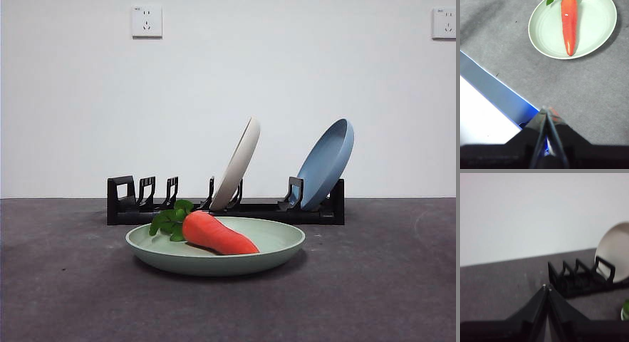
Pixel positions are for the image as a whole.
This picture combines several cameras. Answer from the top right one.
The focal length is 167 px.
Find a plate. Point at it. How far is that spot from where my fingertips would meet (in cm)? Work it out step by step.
Where the fingertips would meet: at (546, 111), depth ≈ 13.4 cm
Plate: at (596, 21), depth ≈ 38.2 cm
Forward = object depth - fingertip depth = 38.2 - 13.4 = 24.8 cm
Right of the fingertips ≈ 11.2 cm
Down from the fingertips ≈ -15.9 cm
Total distance = √(forward² + right² + down²) = √(24.8² + 11.2² + (-15.9)²) = 31.5 cm
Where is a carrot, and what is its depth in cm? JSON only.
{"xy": [569, 22], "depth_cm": 36.5}
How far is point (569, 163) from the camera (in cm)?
6.6
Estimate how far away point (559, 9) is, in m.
0.432
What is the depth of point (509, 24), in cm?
46.2
